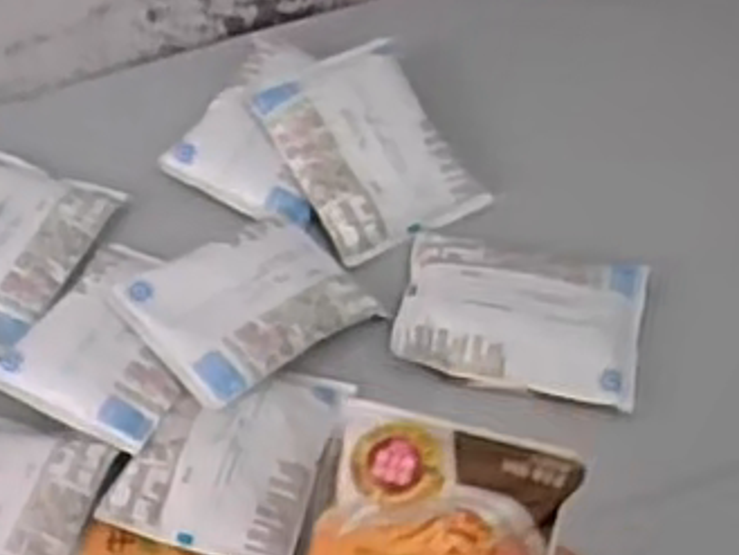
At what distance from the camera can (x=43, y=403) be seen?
0.705m

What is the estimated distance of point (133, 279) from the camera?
0.755 m

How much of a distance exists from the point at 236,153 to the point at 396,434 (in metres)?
0.316

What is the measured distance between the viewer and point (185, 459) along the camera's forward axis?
687 mm

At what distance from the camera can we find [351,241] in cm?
80.6

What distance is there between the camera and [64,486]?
671 mm

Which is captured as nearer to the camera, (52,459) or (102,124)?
(52,459)

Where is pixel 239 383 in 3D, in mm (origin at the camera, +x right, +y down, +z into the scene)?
(-69, 56, 719)

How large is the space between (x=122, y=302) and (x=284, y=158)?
14.5 cm

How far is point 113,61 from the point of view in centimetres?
88.9

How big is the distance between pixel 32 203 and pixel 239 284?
0.143 m

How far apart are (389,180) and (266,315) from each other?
12.8 centimetres

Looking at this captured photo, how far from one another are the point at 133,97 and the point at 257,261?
0.555ft

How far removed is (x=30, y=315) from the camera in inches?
29.61

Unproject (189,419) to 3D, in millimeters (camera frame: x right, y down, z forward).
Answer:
(-94, 74, 704)

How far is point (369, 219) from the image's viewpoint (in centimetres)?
80.9

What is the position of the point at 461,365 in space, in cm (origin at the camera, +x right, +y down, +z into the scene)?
(4.9, 4.8, 75.3)

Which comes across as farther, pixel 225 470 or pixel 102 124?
pixel 102 124

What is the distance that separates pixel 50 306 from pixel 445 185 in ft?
0.808

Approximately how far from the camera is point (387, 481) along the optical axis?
54.7 centimetres
